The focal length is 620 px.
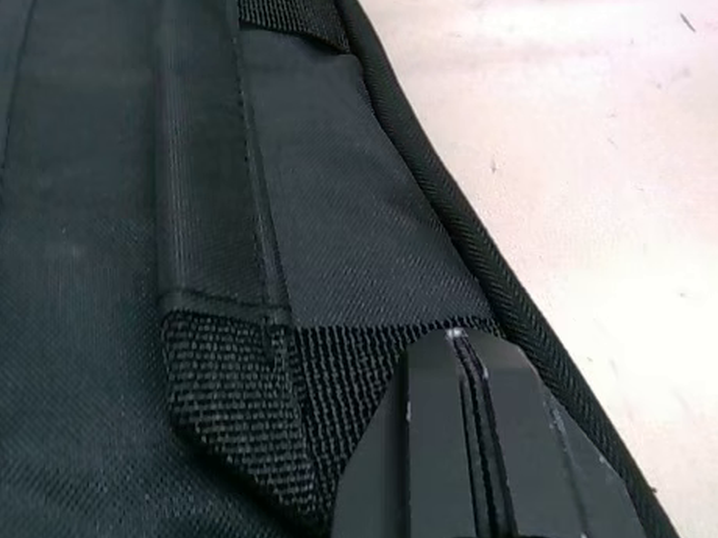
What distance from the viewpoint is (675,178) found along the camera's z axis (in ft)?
0.537

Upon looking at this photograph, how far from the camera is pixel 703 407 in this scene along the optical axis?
119 millimetres

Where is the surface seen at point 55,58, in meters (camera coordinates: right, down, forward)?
(-0.071, -0.049, 0.147)

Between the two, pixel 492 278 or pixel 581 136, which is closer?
pixel 492 278

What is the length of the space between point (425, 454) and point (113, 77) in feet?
0.388

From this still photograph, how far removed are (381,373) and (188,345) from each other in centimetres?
3.0

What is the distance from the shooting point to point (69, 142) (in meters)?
0.129

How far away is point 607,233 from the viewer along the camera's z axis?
0.154 m

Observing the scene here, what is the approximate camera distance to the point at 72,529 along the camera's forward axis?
3.11 inches

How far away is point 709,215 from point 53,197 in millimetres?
152

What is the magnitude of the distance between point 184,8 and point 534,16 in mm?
128

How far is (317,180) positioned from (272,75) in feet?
0.126

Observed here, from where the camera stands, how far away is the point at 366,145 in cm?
13.5

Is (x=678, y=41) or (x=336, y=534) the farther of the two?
(x=678, y=41)

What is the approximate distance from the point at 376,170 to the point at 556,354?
5.4 centimetres

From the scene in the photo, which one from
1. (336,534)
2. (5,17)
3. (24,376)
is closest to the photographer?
(336,534)

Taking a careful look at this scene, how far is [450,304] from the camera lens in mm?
108

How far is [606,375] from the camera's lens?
12.7 cm

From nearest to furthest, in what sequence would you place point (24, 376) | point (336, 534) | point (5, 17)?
point (336, 534) → point (24, 376) → point (5, 17)

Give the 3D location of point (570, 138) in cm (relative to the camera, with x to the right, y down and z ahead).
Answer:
(6.3, -3.9, 18.1)

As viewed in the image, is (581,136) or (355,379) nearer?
(355,379)

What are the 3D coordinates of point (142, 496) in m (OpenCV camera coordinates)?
(-0.029, 0.031, 0.083)

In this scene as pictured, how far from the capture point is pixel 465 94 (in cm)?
19.9
